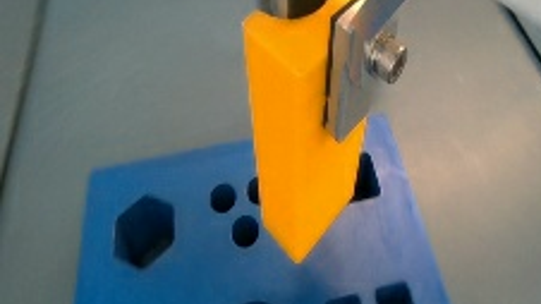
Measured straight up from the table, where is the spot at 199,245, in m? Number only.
0.049
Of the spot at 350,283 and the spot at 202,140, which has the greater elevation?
spot at 350,283
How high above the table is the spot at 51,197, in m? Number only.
0.000
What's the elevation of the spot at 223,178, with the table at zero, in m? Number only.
0.049
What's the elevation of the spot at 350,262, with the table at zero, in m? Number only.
0.049
